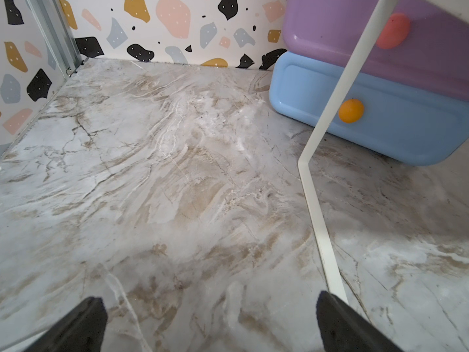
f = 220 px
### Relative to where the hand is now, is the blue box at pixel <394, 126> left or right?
Right

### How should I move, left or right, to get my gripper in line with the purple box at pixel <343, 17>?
Right

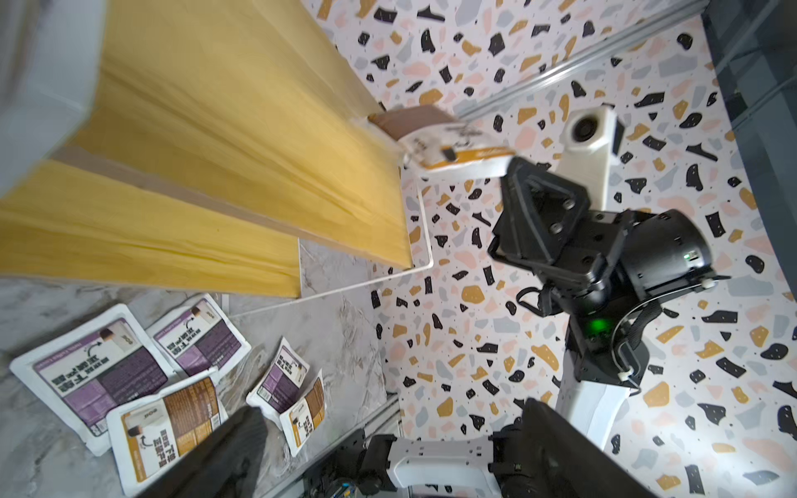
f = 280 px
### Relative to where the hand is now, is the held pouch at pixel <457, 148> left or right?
Right

